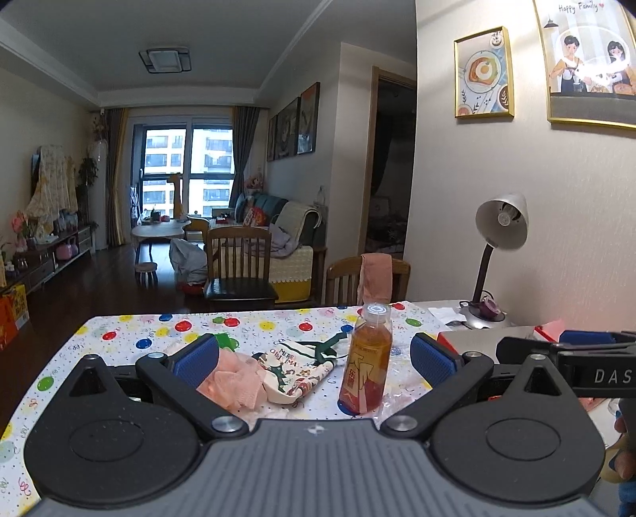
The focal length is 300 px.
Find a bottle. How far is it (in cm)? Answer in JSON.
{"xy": [372, 338], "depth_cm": 41.0}
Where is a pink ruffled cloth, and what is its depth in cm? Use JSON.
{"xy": [235, 385], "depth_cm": 37.8}
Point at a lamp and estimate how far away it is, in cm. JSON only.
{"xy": [502, 218], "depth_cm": 59.7}
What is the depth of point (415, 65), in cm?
212.0
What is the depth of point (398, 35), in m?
1.68
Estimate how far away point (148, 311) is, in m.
2.20
